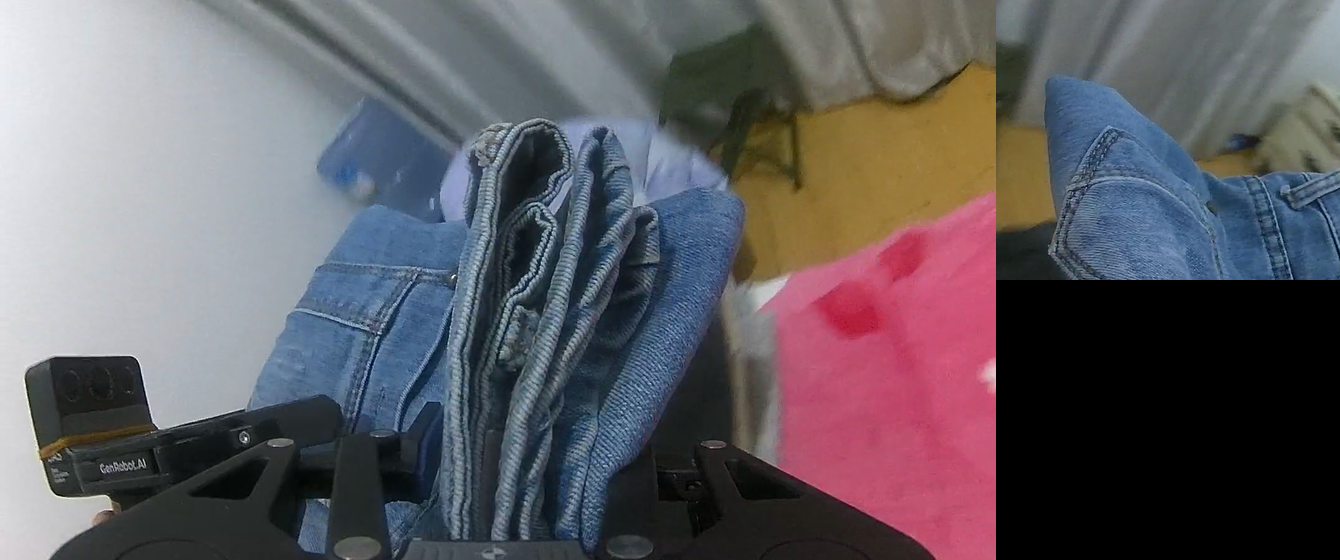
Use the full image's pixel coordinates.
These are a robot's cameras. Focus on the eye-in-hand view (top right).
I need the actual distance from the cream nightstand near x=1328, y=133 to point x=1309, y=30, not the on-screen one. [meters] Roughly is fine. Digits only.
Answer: 0.5
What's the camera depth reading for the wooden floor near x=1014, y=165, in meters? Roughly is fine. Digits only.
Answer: 1.2
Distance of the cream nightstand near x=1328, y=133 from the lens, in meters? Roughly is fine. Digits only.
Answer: 1.6
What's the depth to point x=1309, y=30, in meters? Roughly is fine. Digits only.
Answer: 1.6
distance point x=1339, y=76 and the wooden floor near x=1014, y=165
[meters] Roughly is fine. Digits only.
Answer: 1.4
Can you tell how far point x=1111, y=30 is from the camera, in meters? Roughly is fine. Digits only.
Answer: 1.2
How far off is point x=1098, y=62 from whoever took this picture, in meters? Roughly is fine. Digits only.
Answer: 1.3
